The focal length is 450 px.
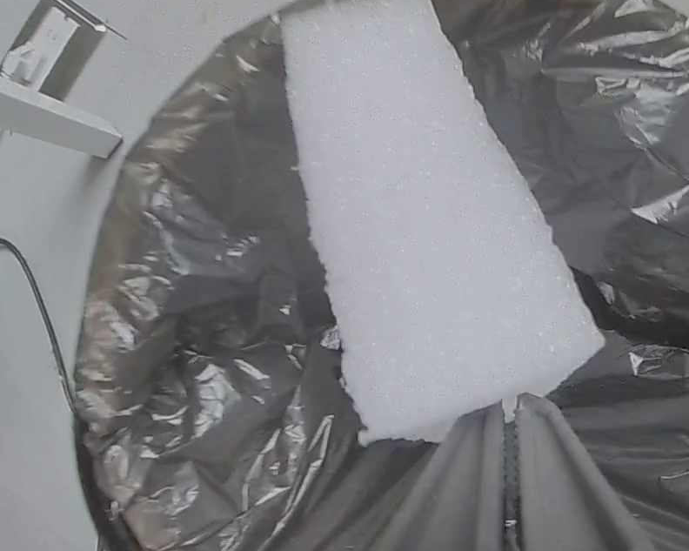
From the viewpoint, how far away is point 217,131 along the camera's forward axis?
107mm

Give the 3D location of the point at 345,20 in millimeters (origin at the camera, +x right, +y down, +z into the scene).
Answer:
(-3, -59, 97)

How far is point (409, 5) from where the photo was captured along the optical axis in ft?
0.31

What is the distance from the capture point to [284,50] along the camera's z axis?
4.00 inches

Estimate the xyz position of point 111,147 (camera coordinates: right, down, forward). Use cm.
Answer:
(-21.3, -10.1, 39.4)

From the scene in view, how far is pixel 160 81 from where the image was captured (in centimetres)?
38.9

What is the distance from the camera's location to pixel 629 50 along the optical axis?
0.09 meters

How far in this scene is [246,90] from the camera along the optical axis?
10.4 centimetres

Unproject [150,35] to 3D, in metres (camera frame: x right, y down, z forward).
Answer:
(-0.195, -0.208, 0.390)

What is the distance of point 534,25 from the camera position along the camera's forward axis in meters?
0.09

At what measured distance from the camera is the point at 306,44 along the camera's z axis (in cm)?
9.9

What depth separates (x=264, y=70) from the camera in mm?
103
